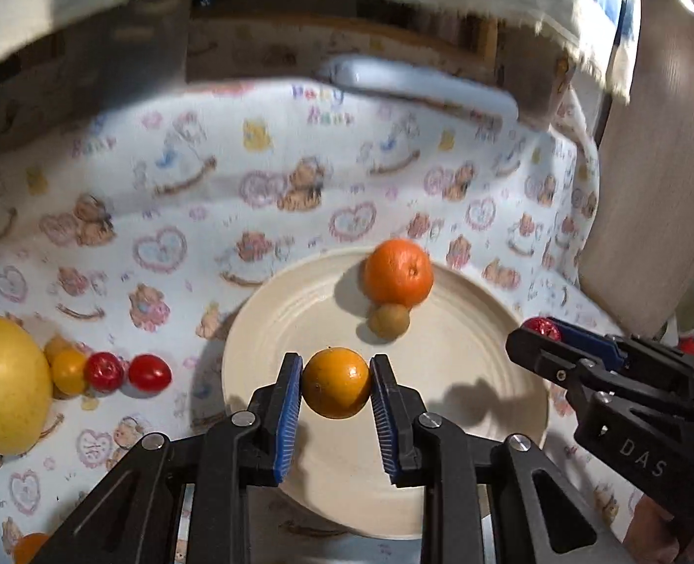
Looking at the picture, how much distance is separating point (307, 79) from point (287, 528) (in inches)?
9.53

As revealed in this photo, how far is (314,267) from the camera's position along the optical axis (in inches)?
8.36

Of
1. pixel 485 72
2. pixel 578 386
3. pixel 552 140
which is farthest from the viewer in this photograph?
pixel 485 72

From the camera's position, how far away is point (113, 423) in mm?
123

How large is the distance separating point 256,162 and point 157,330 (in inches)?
5.07

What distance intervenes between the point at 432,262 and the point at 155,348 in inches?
8.28

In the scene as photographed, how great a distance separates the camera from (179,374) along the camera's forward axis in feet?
0.523

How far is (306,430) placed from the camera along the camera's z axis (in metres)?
0.142

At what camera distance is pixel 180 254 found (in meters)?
0.168

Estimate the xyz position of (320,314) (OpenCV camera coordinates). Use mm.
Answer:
(-18, 22, 203)

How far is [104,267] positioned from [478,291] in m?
0.264

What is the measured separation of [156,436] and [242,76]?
22.0 centimetres

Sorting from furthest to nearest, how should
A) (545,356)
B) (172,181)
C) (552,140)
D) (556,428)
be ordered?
1. (552,140)
2. (556,428)
3. (172,181)
4. (545,356)

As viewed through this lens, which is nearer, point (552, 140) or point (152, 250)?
point (152, 250)

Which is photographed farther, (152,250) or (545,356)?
(152,250)

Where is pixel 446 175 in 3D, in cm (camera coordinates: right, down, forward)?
(7.8, -8.3, 21.7)

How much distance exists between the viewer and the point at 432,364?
0.607 feet

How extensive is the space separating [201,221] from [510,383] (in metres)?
0.222

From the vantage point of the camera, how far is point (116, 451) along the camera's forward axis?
0.112 metres

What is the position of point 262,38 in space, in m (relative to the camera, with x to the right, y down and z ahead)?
(-0.070, -0.211, 0.191)

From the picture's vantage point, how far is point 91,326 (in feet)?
0.508

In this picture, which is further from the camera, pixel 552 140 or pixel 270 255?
pixel 552 140

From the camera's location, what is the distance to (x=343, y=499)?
4.42 inches
